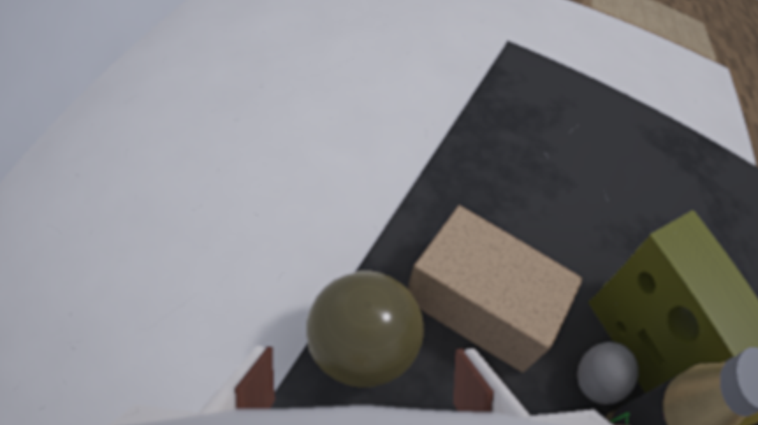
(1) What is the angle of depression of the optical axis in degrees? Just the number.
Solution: 54
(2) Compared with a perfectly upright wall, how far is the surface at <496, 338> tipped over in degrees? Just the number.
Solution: 0
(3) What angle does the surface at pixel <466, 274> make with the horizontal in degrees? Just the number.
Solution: 0
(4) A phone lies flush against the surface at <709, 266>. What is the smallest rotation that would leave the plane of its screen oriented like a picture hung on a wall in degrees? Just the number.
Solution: 90
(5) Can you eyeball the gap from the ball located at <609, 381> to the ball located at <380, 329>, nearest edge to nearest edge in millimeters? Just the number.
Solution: 106
